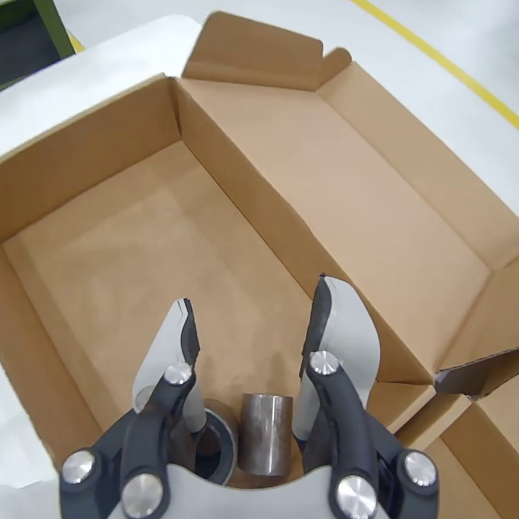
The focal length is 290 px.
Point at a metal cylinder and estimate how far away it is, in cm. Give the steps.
Position in the image: (265, 416)
Edge pixels: (263, 475), (267, 395)
Span in pixels = √((267 − 263)² + (475 − 395)²) = 80 px
Real span ≈ 4.6 cm
Depth = focal length × real span / span in pixels = 290 × 4.6 / 80 = 16.7 cm
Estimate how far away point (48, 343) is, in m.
0.229
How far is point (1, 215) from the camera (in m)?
0.236
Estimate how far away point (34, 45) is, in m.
0.573
